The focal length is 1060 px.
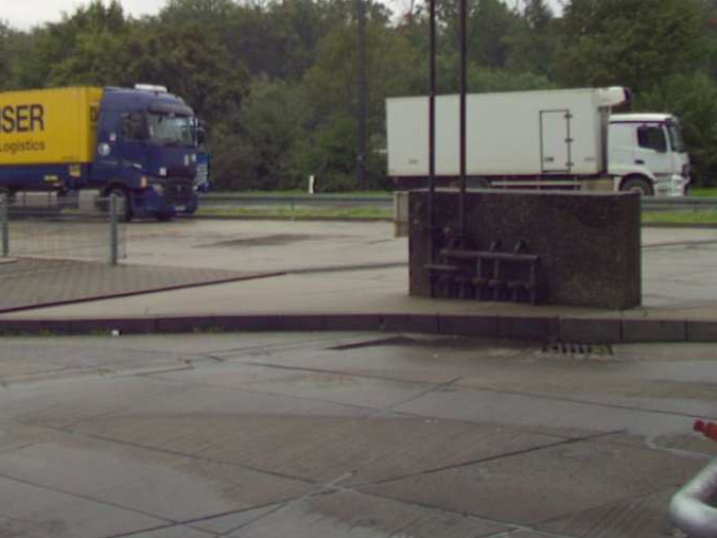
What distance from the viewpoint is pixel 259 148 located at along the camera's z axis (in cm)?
5221

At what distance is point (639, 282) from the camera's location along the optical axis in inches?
406

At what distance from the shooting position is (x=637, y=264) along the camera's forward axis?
10294mm

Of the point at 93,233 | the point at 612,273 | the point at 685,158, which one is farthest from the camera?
the point at 685,158

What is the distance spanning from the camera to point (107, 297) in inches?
426

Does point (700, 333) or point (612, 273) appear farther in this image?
point (612, 273)

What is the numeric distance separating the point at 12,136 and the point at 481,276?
2460cm

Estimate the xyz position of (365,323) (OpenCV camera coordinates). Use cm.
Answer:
(4, 46, 970)

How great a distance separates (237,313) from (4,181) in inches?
969

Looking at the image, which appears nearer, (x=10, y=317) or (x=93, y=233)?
(x=10, y=317)

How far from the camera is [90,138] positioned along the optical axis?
1206 inches

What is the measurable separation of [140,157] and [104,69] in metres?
23.1

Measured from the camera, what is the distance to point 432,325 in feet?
32.0

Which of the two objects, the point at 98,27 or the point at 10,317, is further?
the point at 98,27

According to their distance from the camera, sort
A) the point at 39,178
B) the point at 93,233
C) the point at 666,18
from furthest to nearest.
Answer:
the point at 666,18
the point at 39,178
the point at 93,233

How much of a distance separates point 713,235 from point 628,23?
22826 millimetres

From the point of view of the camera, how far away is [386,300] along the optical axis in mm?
10861

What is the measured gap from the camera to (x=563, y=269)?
10.3 metres

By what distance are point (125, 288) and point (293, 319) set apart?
10.0 feet

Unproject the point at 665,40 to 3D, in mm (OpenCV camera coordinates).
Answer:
(12037, -8886, 43646)

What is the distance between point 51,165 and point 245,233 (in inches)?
351

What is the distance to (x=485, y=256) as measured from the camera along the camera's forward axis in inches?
413

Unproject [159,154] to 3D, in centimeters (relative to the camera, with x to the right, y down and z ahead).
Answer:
(-572, -317, 2984)
